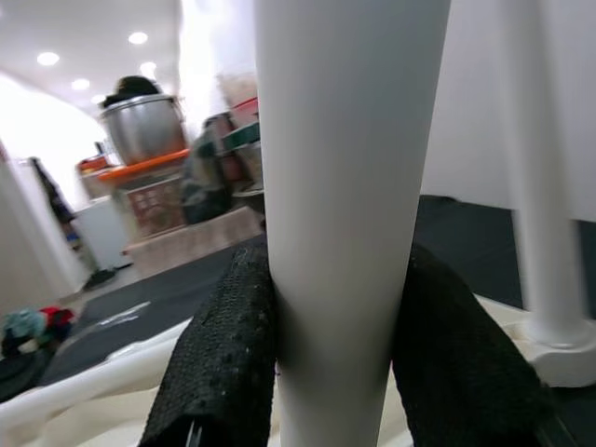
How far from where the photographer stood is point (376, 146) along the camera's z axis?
60 mm

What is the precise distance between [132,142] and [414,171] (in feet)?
4.14

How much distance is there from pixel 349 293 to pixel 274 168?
26mm

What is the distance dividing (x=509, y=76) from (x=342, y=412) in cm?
22.2

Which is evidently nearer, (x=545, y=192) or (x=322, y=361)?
(x=322, y=361)

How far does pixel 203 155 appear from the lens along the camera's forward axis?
4.004 ft

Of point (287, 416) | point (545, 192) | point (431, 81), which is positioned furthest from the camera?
point (545, 192)

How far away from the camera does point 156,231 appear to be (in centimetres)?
118.9

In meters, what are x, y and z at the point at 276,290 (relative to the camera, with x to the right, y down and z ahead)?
(-0.005, 0.013, 0.075)

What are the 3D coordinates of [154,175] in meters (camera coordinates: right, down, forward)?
(-0.450, -0.143, 1.156)

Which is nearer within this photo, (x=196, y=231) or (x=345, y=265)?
(x=345, y=265)

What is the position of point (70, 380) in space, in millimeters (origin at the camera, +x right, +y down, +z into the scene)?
(-243, 167, 396)

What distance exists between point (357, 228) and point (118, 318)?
70.2cm

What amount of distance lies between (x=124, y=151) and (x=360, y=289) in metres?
1.28

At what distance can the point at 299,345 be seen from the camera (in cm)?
7.6

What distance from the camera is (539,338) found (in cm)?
26.5

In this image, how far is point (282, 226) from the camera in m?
0.07

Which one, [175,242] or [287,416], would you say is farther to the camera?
[175,242]

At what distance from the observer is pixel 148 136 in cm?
117.8

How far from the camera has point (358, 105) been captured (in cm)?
5.9

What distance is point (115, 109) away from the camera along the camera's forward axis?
3.799 feet

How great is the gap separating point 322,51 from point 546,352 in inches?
11.12

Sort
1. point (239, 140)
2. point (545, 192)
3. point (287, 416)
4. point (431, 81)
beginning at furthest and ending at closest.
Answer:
point (239, 140), point (545, 192), point (287, 416), point (431, 81)
